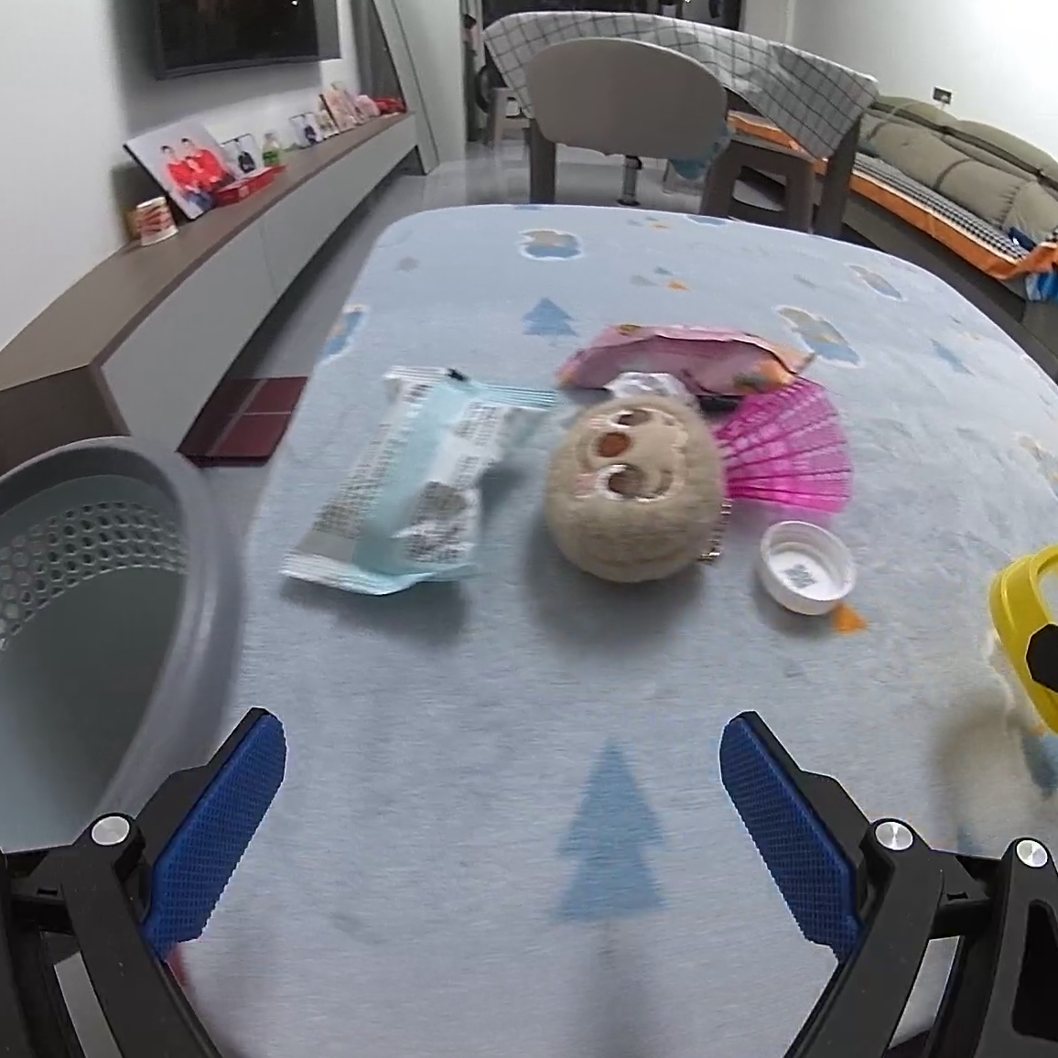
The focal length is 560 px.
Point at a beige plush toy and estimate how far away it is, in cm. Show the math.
Position in the image: (632, 498)
Endpoints: (546, 489), (723, 489)
Size in pixels = 723 - 546 = 177 px
Real size ≈ 6.1 cm
Distance = focal length · real size / size in pixels = 560 · 6.1 / 177 = 19.3 cm
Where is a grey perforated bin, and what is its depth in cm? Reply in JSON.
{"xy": [48, 663], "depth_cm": 28.2}
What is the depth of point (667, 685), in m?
0.175
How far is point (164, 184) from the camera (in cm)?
75.6
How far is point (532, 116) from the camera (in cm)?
91.0
